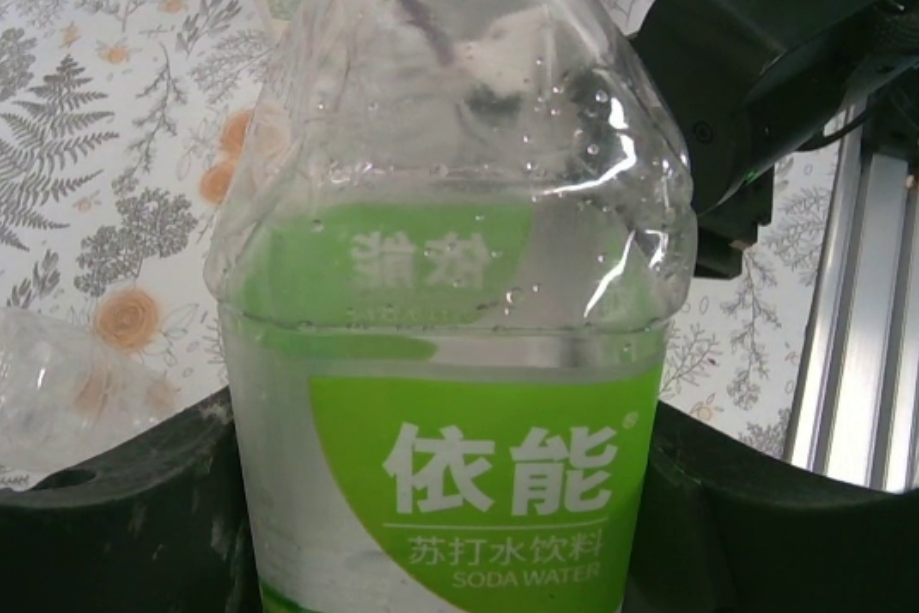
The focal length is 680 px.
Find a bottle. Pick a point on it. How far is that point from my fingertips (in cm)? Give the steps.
Where the fingertips would meet: pixel (440, 354), depth ≈ 14.9 cm
Bottle: pixel (23, 388), depth ≈ 25.9 cm
Ahead = object depth − fingertip depth = 25.9 − 14.9 = 11.0 cm
Right of the fingertips ≈ -16.1 cm
Down from the fingertips ≈ 2.8 cm
Total distance = √(ahead² + right² + down²) = √(11.0² + (-16.1)² + 2.8²) = 19.7 cm
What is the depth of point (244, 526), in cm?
9.1
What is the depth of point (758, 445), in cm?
36.2
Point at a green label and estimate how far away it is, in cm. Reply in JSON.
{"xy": [497, 490], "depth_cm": 7.3}
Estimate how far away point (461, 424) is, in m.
0.070
